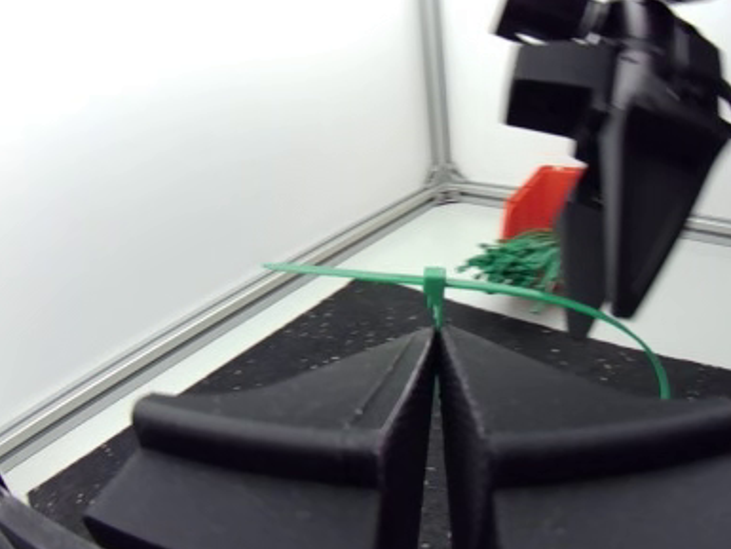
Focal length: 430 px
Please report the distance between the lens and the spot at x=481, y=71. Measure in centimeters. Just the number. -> 78.6
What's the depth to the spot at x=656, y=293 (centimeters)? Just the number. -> 50.4
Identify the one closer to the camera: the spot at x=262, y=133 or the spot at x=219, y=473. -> spot at x=219, y=473
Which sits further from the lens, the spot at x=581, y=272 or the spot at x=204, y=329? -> spot at x=204, y=329
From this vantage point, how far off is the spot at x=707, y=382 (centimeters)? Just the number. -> 33.6
